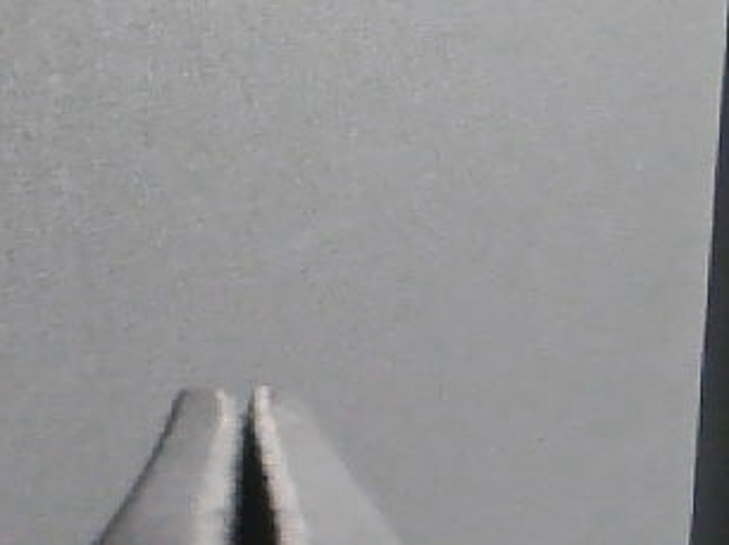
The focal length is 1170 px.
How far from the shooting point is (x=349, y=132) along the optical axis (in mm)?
276

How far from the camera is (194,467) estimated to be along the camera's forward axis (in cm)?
9.7

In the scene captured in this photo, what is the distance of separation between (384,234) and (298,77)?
49 mm

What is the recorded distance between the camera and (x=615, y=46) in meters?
0.352

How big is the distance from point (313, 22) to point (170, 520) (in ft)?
0.624

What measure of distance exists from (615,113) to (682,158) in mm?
49

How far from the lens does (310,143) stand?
26.9 centimetres

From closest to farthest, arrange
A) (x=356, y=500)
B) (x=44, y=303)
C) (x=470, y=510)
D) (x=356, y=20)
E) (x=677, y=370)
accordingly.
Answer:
(x=356, y=500) → (x=44, y=303) → (x=356, y=20) → (x=470, y=510) → (x=677, y=370)

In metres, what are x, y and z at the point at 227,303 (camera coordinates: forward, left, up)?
(0.259, 0.030, -0.007)

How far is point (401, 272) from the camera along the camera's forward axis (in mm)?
299

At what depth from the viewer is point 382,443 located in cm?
30.9

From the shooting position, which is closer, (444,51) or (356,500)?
(356,500)

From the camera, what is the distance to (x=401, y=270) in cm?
29.9

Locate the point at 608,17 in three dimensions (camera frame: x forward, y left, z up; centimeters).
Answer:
(34.6, -7.1, 7.4)

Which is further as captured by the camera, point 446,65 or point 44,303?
point 446,65

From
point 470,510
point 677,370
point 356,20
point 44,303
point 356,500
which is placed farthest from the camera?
point 677,370

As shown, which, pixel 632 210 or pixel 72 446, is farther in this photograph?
pixel 632 210

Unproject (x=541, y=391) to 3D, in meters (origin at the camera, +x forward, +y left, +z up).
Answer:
(0.357, -0.051, -0.034)

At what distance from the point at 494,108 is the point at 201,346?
109 millimetres

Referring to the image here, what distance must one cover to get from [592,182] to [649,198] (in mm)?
37

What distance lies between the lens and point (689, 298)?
0.424 meters

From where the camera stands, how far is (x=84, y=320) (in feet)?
0.766

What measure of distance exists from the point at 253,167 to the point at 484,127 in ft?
0.262
